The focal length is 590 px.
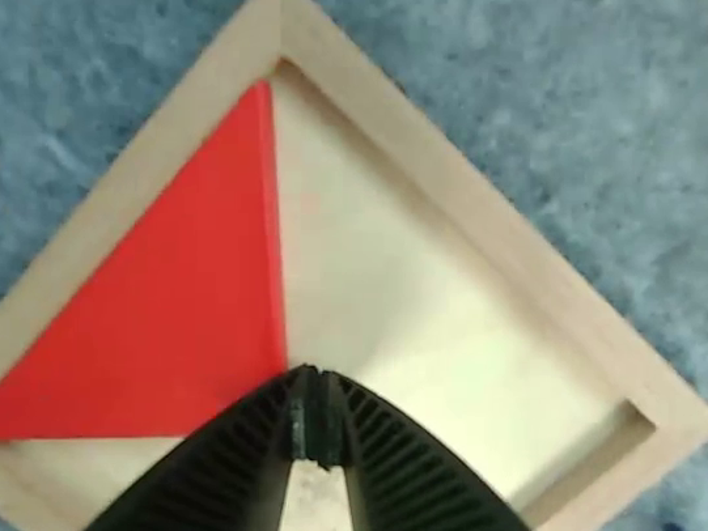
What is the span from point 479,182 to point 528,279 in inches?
0.82

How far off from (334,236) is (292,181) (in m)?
0.014

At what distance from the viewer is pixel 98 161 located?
0.117 m

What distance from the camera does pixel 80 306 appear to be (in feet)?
0.376

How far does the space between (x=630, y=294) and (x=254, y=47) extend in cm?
8.8

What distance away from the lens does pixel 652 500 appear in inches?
5.23

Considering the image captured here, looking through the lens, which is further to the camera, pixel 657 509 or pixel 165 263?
pixel 657 509

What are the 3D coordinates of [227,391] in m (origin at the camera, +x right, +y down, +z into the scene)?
(-0.025, 0.025, 0.118)

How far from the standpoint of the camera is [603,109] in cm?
11.4

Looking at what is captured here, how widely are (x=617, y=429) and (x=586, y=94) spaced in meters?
0.069

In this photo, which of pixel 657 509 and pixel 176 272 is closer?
pixel 176 272

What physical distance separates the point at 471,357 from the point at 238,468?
5.4cm

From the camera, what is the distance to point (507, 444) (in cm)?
12.7

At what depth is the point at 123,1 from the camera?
0.110 meters

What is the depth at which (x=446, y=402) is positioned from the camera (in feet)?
0.410

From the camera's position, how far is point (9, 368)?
118 millimetres

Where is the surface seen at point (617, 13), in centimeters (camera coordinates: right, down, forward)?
(4.9, -4.7, 11.0)

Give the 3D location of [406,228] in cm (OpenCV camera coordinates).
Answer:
(1.0, -0.7, 11.5)

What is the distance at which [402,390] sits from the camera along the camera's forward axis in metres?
0.125

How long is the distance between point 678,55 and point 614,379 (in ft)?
0.207
